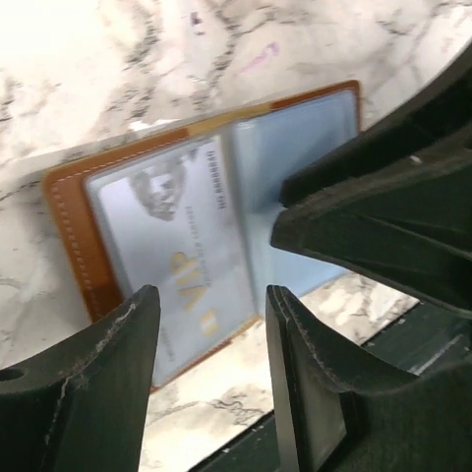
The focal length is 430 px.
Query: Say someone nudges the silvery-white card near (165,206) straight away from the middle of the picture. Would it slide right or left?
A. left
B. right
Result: A. left
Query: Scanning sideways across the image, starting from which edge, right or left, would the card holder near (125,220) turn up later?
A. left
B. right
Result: B. right
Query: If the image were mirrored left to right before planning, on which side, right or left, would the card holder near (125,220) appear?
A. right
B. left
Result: A. right
